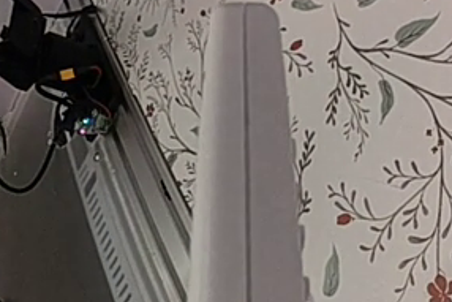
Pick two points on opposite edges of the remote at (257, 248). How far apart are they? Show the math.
Physical size ≈ 1.6 cm
Edges: (190, 248), (299, 248)
Size in pixels = 299 − 190 = 109 px
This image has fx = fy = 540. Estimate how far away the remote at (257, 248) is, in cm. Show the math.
Distance from the camera = focal length × physical size ÷ size in pixels = 540 × 1.6 ÷ 109 = 7.9 cm
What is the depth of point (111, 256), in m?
0.494
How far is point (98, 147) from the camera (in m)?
0.567
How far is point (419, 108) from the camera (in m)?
0.293
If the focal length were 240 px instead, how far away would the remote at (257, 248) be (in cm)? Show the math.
Distance from the camera = focal length × physical size ÷ size in pixels = 240 × 1.6 ÷ 109 = 3.5 cm
